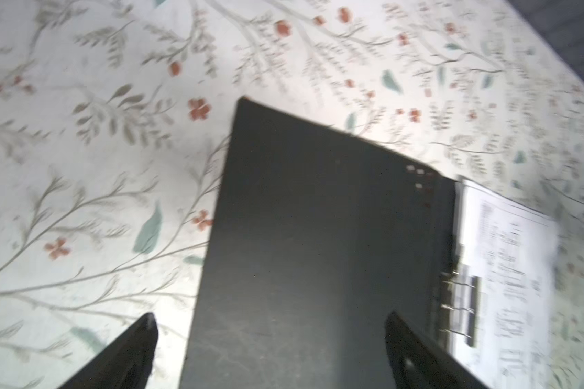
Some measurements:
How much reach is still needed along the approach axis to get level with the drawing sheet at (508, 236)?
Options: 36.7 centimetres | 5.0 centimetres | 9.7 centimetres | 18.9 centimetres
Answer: 18.9 centimetres
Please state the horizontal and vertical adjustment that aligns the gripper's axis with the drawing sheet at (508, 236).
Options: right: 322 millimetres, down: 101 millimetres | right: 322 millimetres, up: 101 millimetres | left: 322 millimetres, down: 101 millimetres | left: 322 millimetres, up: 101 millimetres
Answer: right: 322 millimetres, down: 101 millimetres
